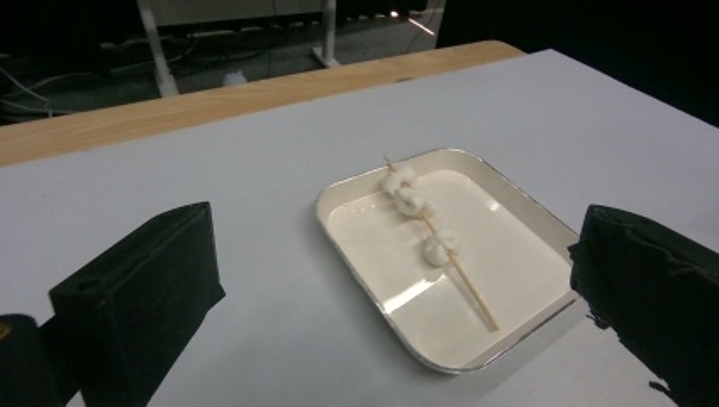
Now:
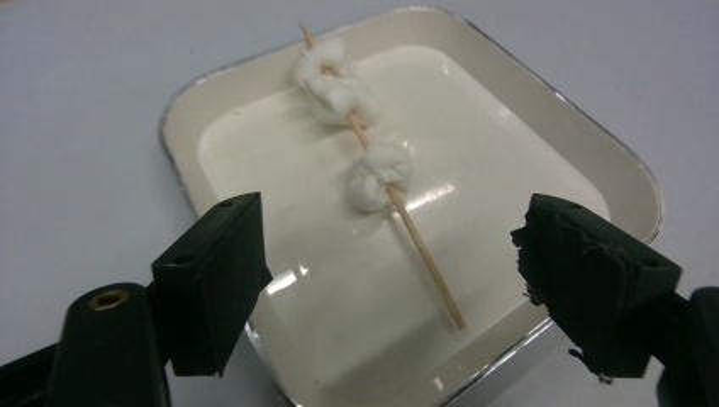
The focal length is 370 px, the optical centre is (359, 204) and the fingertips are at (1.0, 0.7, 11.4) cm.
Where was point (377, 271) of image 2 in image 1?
[444, 300]
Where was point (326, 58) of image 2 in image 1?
[405, 177]
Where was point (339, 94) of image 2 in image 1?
[418, 198]
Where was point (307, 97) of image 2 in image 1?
[394, 199]
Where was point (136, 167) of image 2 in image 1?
[289, 235]
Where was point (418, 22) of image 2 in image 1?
[450, 157]
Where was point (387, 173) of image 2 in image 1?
[448, 244]
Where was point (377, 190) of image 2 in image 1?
[444, 253]
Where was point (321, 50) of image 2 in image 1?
[402, 172]
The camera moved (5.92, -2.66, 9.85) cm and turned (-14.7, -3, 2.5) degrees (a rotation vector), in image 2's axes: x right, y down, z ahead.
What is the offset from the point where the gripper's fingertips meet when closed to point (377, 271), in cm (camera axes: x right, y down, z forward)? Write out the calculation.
Match in image 1: (444, 300)
Lens distortion: small
Without the rotation = (444, 300) rotated by (14.7, 3, -2.5) degrees = (464, 200)
Parallax in x = 464 − 377 = 87 px
Pixels from centre = 464 − 359 = 105 px
Depth = (focal length × move right − pixels from centre × move ahead) / parallax = (370 × 5.92 − 105 × 9.85) / 87 = (2190.4 − 1034.25) / 87 = 1156.15 / 87 = 13.3 cm
Right of the camera = (x − centre x) × depth / focal length = (377 − 359) × 13.3 / 370 = 0.6 cm
Down from the camera = (y − centre y) × depth / focal length = (271 − 204) × 13.3 / 370 = 2.4 cm
From the fingertips = (right, down, depth) − fingertips = (0.6, 2.4, 13.3) − (1.0, 0.7, 11.4) = (-0.4, 1.7, 1.9) cm
Between the fingers? no
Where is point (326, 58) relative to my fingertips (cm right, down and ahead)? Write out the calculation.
Match in image 1: (405, 177)
Lens distortion: small
Without the rotation = (405, 177) rotated by (14.7, 3, -2.5) degrees = (425, 74)
Parallax in x = 425 − 326 = 99 px
Pixels from centre = 425 − 359 = 66 px
Depth = (focal length × move right − pixels from centre × move ahead) / parallax = (370 × 5.92 − 66 × 9.85) / 99 = (2190.4 − 650.1) / 99 = 1540.3 / 99 = 15.6 cm
Right of the camera = (x − centre x) × depth / focal length = (326 − 359) × 15.6 / 370 = -1.4 cm
Down from the camera = (y − centre y) × depth / focal length = (58 − 204) × 15.6 / 370 = -6.2 cm
From the fingertips = (right, down, depth) − fingertips = (-1.4, -6.2, 15.6) − (1.0, 0.7, 11.4) = (-2.4, -6.9, 4.2) cm
Between the fingers? no
